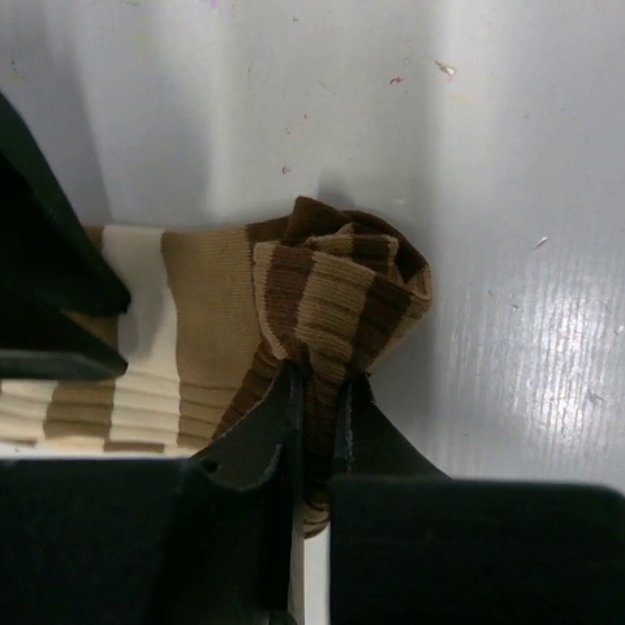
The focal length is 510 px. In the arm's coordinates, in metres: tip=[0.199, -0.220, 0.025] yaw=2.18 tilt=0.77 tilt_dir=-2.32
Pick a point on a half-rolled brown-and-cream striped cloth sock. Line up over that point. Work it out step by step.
Half-rolled brown-and-cream striped cloth sock: pixel (318, 287)
Going straight down, the gripper lands at: (346, 362)
Offset right in the image ≈ 0.001 m
Offset up in the image ≈ 0.027 m
Image right, in the arm's axes = (cos(yaw), sin(yaw)) = (cos(2.18), sin(2.18)) = (-0.572, 0.820)
Image up, in the arm's axes = (-sin(yaw), cos(yaw)) = (-0.820, -0.572)
Move = offset right · image right + offset up · image up = 0.001 · (-0.572, 0.820) + 0.027 · (-0.820, -0.572) = (-0.023, -0.015) m
Goal = tip + move = (0.199, -0.220) + (-0.023, -0.015) = (0.176, -0.235) m
Distance to move = √((-0.023)² + (-0.015)²) = 0.027 m
Lined up before moving (within 0.02 m)? 0.027 ≥ 0.02, so no
